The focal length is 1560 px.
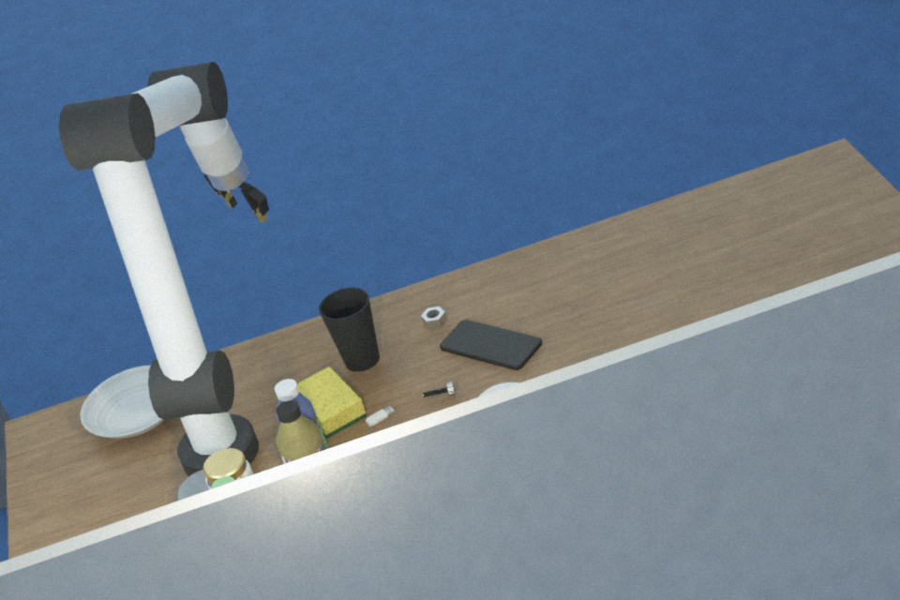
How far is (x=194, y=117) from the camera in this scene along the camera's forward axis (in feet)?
7.439

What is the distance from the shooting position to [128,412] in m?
2.339

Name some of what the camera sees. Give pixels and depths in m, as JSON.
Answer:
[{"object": "bolt", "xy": [442, 390], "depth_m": 2.204}, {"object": "USB stick", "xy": [379, 416], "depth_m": 2.193}]

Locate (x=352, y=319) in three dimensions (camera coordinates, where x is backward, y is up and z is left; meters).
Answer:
(-2.230, -0.028, 0.140)

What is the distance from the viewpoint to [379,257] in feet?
12.673

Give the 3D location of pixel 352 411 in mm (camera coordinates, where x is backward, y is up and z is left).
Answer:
(-2194, -157, 138)

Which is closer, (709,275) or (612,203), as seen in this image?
(709,275)

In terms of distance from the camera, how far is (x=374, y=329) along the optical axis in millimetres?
2284

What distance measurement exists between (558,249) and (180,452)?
26.35 inches

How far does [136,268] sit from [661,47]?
266.1 cm

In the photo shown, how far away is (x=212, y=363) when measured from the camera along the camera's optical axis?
2093mm

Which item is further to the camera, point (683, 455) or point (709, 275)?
point (709, 275)

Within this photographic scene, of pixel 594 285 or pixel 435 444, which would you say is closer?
pixel 435 444

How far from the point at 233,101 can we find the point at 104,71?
0.618m

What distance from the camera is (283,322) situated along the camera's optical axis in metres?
3.733

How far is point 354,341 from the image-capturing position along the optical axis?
2.258 meters

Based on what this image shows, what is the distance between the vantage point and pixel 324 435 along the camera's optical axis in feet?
7.195

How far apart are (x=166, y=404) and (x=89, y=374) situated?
1.704 m
